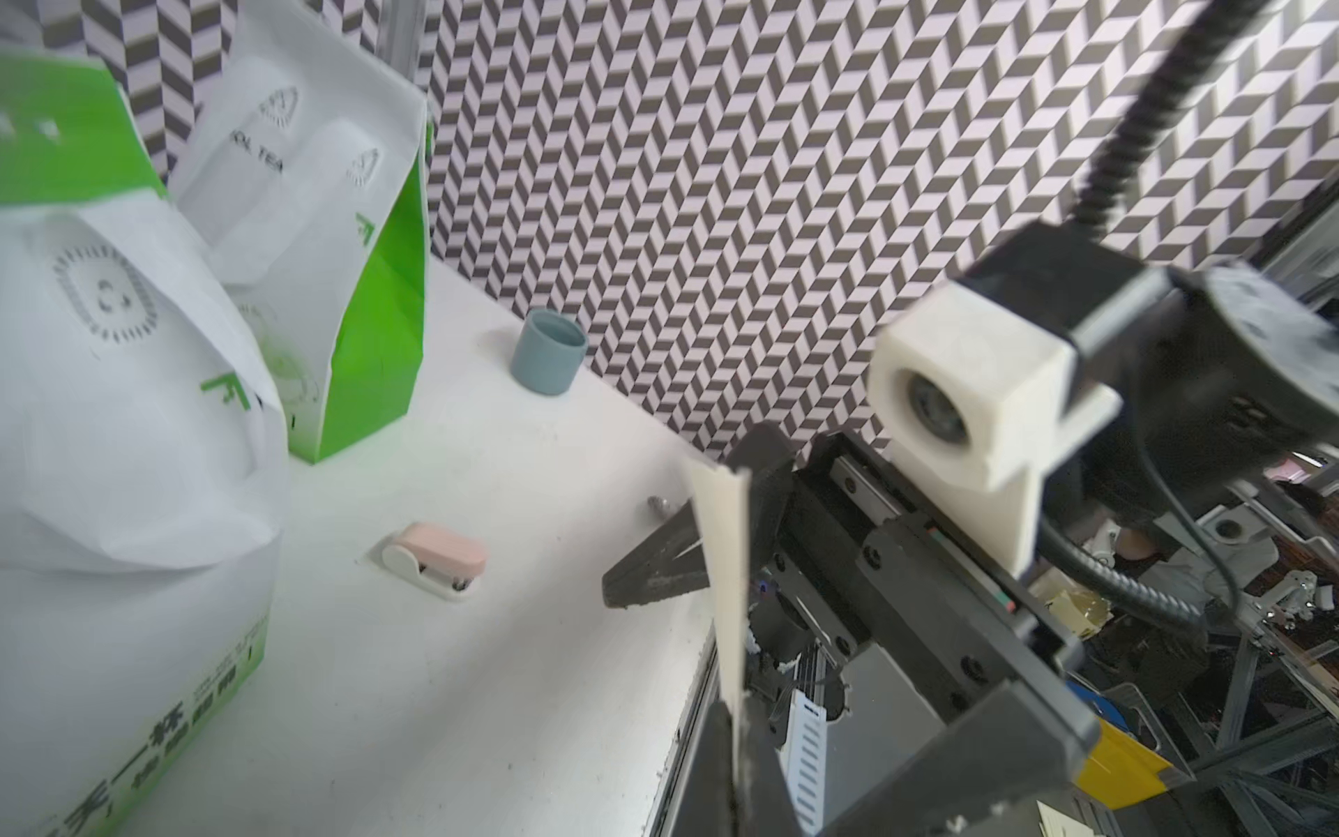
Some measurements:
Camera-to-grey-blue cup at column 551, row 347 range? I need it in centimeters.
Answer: 54.2 centimeters.
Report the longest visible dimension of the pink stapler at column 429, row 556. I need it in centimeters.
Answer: 6.6 centimeters.
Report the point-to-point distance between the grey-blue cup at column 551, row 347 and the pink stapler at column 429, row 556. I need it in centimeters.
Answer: 27.2 centimeters.
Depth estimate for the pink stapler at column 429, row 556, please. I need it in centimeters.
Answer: 34.3 centimeters.
